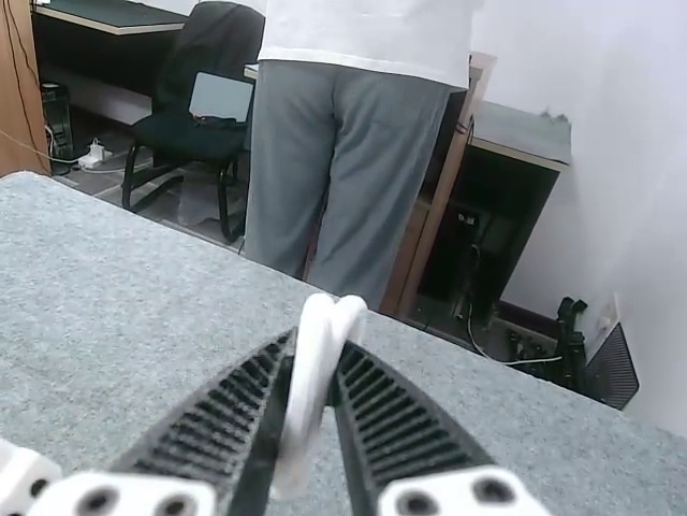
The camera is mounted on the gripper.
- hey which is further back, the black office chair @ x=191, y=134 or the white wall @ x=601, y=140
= black office chair
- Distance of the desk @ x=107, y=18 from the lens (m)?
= 1.75
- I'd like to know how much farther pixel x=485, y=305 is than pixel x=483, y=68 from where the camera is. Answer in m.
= 0.57
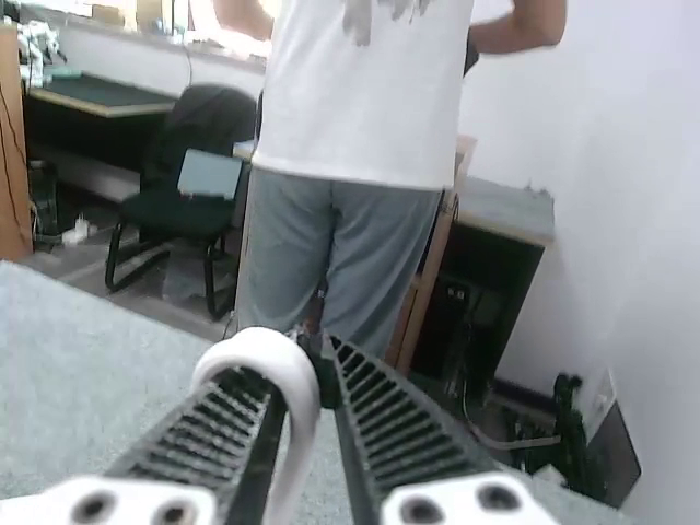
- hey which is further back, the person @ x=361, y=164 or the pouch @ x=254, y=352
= person
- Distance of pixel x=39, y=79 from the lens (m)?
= 1.96
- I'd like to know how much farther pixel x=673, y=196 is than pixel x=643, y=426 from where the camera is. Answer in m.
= 0.23
